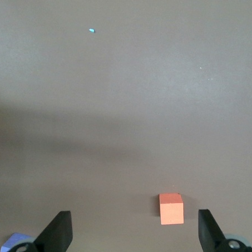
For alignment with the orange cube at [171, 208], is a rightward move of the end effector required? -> yep
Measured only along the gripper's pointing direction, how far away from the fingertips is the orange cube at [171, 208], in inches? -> 14.9 in
